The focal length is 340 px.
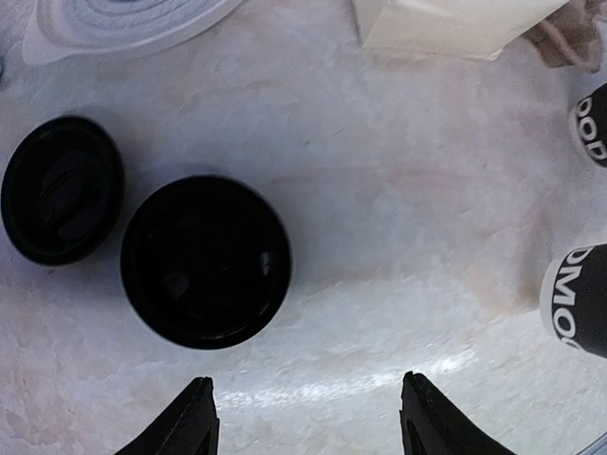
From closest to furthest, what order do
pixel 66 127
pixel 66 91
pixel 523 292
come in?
pixel 66 127 < pixel 66 91 < pixel 523 292

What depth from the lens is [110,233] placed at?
0.181 meters

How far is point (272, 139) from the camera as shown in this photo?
0.638ft

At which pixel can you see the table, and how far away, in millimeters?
[398,238], 200 millimeters

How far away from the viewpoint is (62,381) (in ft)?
0.559

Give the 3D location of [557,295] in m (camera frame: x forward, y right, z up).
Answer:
(0.164, 0.156, -0.042)

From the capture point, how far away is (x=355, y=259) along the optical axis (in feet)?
0.643

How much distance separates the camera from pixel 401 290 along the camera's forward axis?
0.650 feet

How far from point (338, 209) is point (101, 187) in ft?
0.470

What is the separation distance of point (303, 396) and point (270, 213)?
11.3 centimetres

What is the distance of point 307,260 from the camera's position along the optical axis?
193 mm

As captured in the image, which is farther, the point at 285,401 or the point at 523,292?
the point at 523,292

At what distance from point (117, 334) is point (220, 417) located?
82mm

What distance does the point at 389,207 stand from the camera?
0.200 m

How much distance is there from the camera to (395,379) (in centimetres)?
19.5

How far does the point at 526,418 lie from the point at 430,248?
18.1 cm

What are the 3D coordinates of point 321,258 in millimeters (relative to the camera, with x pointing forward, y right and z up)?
(194, 10, -18)

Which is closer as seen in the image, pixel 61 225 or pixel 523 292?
pixel 61 225
